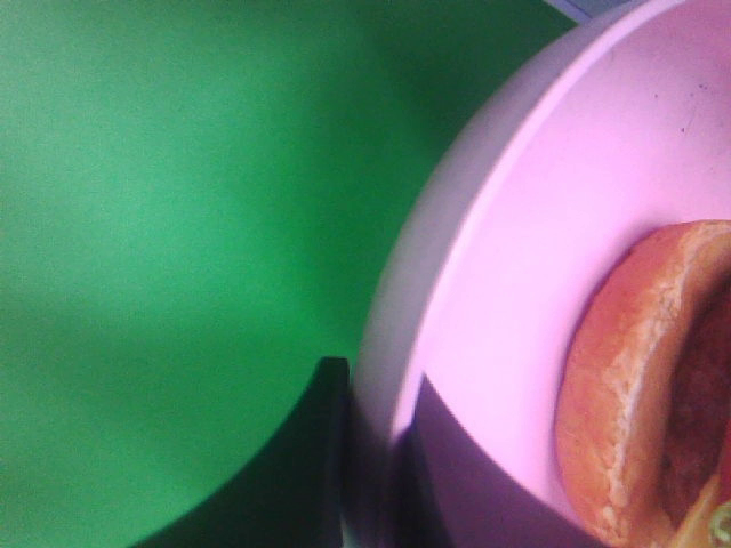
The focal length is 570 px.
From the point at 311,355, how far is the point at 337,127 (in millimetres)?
91

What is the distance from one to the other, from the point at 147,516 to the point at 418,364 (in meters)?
0.167

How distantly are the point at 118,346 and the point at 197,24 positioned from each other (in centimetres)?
10.4

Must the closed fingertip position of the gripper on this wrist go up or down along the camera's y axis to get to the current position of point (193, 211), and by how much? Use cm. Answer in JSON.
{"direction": "up", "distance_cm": 4.5}

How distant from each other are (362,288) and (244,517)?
17.4 centimetres

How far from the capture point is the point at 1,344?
0.536 ft

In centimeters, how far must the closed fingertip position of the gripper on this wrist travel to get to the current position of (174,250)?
9.7

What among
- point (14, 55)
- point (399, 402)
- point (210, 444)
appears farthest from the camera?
point (210, 444)

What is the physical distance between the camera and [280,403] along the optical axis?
0.747 ft

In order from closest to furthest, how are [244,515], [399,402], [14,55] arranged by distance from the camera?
[244,515] < [399,402] < [14,55]

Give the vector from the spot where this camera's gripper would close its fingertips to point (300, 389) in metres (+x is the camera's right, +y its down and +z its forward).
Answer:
(-0.026, 0.024, 0.111)

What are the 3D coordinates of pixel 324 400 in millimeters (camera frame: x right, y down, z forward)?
(-7, 25, 96)

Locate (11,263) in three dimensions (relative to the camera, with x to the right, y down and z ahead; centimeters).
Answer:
(-9.9, 0.3, 16.1)

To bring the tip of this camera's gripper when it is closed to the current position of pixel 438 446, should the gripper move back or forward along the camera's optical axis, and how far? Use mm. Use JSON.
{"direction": "back", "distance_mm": 37}

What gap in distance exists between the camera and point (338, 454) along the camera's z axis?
8.2cm

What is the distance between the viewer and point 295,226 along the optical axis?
0.211 meters

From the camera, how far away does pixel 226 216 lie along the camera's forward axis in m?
0.194

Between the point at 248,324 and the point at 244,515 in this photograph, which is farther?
the point at 248,324

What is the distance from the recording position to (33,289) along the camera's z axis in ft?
0.545

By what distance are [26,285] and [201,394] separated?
71 mm

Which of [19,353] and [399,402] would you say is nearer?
[399,402]

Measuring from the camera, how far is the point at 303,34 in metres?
0.192

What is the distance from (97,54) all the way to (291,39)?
61mm

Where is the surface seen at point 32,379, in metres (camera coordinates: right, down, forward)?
(-0.099, 0.038, 0.172)

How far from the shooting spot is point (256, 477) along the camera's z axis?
2.91 inches

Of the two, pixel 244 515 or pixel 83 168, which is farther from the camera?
pixel 83 168

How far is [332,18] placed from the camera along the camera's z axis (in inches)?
7.73
